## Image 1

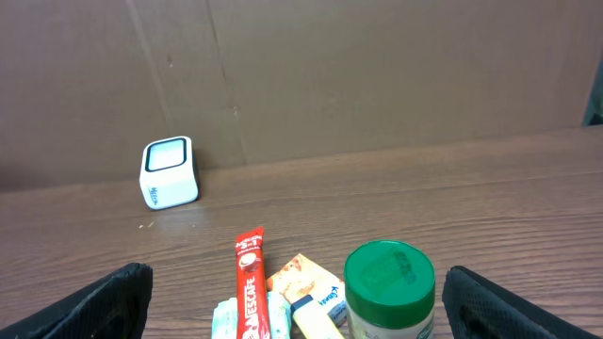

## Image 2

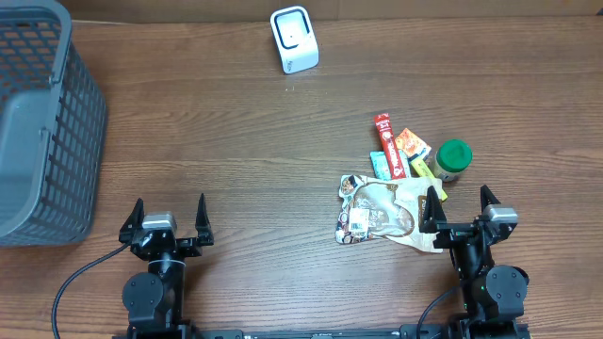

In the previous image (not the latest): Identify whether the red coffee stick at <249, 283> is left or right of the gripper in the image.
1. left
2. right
1.
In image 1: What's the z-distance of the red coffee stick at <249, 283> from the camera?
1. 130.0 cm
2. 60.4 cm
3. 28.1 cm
3.
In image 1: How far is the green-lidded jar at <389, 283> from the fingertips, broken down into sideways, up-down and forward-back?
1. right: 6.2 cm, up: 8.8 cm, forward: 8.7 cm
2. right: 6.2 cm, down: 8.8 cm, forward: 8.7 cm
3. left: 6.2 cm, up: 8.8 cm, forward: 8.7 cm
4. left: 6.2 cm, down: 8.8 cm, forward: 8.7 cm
2.
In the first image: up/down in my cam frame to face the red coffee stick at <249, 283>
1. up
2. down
2.
